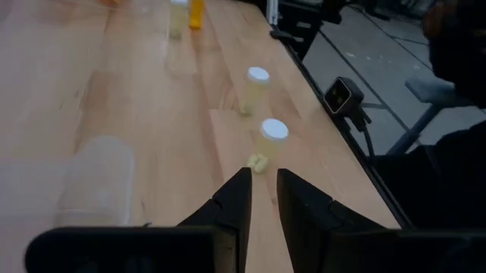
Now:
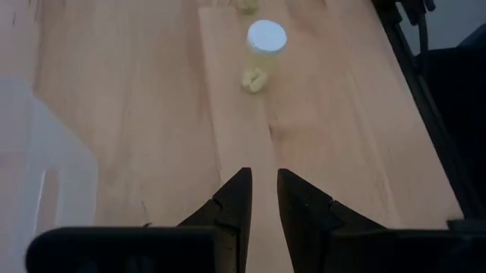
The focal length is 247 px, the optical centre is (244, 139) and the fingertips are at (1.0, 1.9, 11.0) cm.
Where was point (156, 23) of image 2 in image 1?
[177, 117]
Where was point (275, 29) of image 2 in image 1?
[279, 124]
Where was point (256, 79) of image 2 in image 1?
[259, 161]
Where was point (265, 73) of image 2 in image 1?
[268, 156]
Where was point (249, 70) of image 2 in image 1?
[253, 155]
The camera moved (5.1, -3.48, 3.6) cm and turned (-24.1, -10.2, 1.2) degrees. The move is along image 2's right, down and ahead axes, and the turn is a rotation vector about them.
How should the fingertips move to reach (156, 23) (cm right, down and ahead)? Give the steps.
In image 1: (177, 117)
Lens distortion: small
Corrected for the turn = (177, 117) rotated by (24.1, 10.2, -1.2) degrees = (216, 5)
Shift in x = 216 − 156 = 60 px
Pixels from centre = 216 − 244 = -28 px
Depth = (focal length × move right − pixels from centre × move ahead) / shift = (247 × 5.1 − (-28) × 3.6) / 60 = (1259.7 − (-100.8)) / 60 = 1360.5 / 60 = 22.7 cm
Right of the camera ≈ -8.2 cm
Down from the camera ≈ -10.8 cm
Offset = (right, down, depth) − fingertips = (-8.2, -10.8, 22.7) − (1.0, 1.9, 11.0) = (-9.2, -12.7, 11.7) cm
Between the fingers? no
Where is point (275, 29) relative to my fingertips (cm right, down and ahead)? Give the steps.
In image 1: (279, 124)
Lens distortion: small
Corrected for the turn = (279, 124) rotated by (24.1, 10.2, -1.2) degrees = (332, 5)
Shift in x = 332 − 275 = 57 px
Pixels from centre = 332 − 244 = 88 px
Depth = (focal length × move right − pixels from centre × move ahead) / shift = (247 × 5.1 − 88 × 3.6) / 57 = (1259.7 − 316.8) / 57 = 942.9 / 57 = 16.5 cm
Right of the camera ≈ 2.1 cm
Down from the camera ≈ -7.5 cm
Offset = (right, down, depth) − fingertips = (2.1, -7.5, 16.5) − (1.0, 1.9, 11.0) = (1.1, -9.4, 5.5) cm
Between the fingers? no
